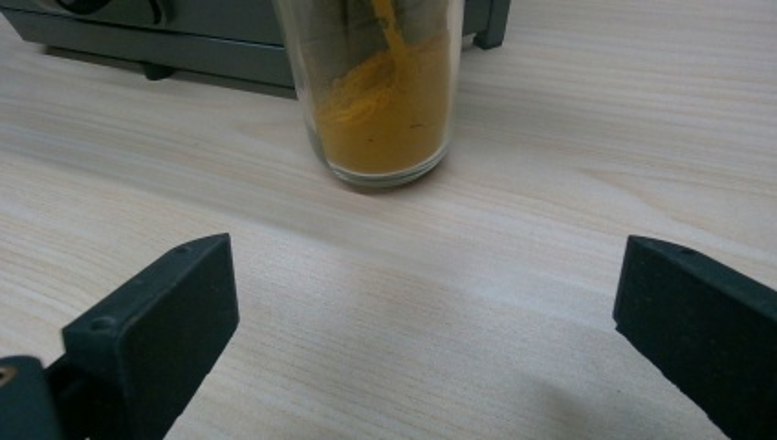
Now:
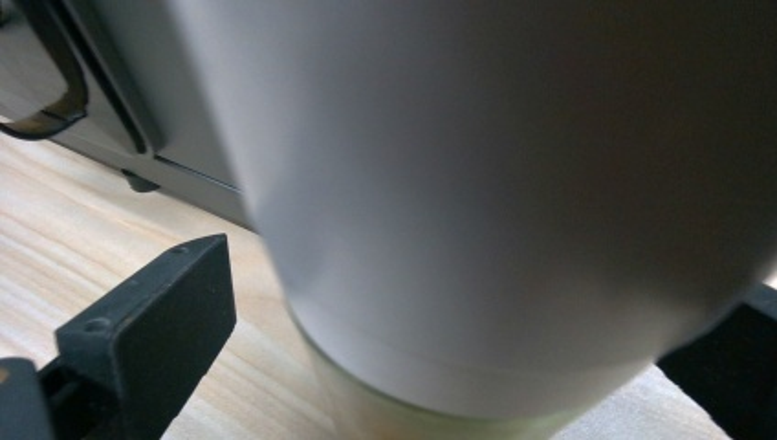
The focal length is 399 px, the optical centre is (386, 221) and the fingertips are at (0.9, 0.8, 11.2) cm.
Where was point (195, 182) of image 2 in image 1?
[212, 50]
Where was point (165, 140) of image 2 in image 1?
[175, 10]
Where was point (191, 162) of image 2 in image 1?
[205, 27]
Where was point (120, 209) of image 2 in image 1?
[142, 91]
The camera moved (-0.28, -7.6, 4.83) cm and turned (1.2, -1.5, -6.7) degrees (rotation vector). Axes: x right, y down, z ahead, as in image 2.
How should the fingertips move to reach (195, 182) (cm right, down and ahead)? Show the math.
Match in image 1: (212, 50)
Lens distortion: small
With the camera's turn undone = (212, 50) rotated by (-1.2, 1.5, 6.7) degrees = (246, 43)
Parallax in y = 43 - 182 = -139 px
Pixels from centre = 43 - 221 = -178 px
Depth = (focal length * move down - pixels from centre * move ahead) / parallax = (399 * (-7.6) - (-178) * 4.83) / (-139) = (-3032.4 - (-859.74)) / (-139) = -2172.66 / (-139) = 15.6 cm
Right of the camera = (x - centre x) * depth / focal length = (195 - 386) * 15.6 / 399 = -7.5 cm
Down from the camera = (y - centre y) * depth / focal length = (182 - 221) * 15.6 / 399 = -1.5 cm
From the fingertips = (right, down, depth) - fingertips = (-7.5, -1.5, 15.6) - (0.9, 0.8, 11.2) = (-8.4, -2.3, 4.4) cm
Between the fingers? no
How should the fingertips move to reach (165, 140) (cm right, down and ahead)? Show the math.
Match in image 1: (175, 10)
Lens distortion: small
With the camera's turn undone = (175, 10) rotated by (-1.2, 1.5, 6.7) degrees = (215, 1)
Parallax in y = 1 - 140 = -139 px
Pixels from centre = 1 - 221 = -220 px
Depth = (focal length * move down - pixels from centre * move ahead) / parallax = (399 * (-7.6) - (-220) * 4.83) / (-139) = (-3032.4 - (-1062.6)) / (-139) = -1969.8 / (-139) = 14.2 cm
Right of the camera = (x - centre x) * depth / focal length = (165 - 386) * 14.2 / 399 = -7.9 cm
Down from the camera = (y - centre y) * depth / focal length = (140 - 221) * 14.2 / 399 = -2.9 cm
From the fingertips = (right, down, depth) - fingertips = (-7.9, -2.9, 14.2) - (0.9, 0.8, 11.2) = (-8.8, -3.7, 3.0) cm
Between the fingers? no
